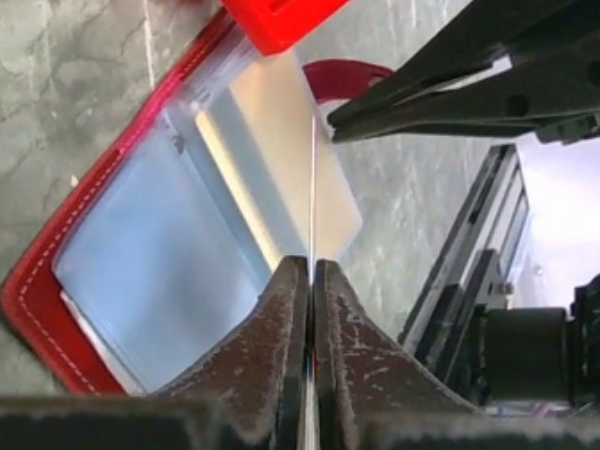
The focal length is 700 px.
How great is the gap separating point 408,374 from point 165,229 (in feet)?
0.421

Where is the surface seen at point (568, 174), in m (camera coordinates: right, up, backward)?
(0.272, 0.052, -0.697)

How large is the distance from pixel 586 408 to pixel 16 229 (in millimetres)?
367

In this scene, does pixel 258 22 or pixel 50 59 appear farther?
pixel 258 22

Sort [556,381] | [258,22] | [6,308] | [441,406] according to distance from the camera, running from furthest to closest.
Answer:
[556,381]
[258,22]
[6,308]
[441,406]

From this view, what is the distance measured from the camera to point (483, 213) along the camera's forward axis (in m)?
0.584

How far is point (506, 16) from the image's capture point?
8.20 inches

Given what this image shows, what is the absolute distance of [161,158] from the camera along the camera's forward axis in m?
0.204

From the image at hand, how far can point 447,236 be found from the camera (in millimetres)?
482

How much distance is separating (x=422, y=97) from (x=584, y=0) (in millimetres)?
67

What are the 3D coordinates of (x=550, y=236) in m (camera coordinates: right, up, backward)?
(0.268, -0.012, -0.740)

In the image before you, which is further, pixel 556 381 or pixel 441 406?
pixel 556 381

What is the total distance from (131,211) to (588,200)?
2.016 feet

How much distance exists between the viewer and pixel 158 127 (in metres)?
0.205

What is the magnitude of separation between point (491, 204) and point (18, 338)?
494 mm

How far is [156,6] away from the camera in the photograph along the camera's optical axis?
22.2 centimetres

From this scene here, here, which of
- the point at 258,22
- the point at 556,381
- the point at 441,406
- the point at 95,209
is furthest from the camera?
the point at 556,381

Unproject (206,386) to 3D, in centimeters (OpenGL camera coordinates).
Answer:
(-1.1, -1.9, -8.2)

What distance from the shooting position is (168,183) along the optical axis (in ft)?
0.677

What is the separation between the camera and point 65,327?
0.169 meters

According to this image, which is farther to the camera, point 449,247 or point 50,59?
point 449,247

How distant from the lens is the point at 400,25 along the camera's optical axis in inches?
17.03

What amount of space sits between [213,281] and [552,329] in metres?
0.293
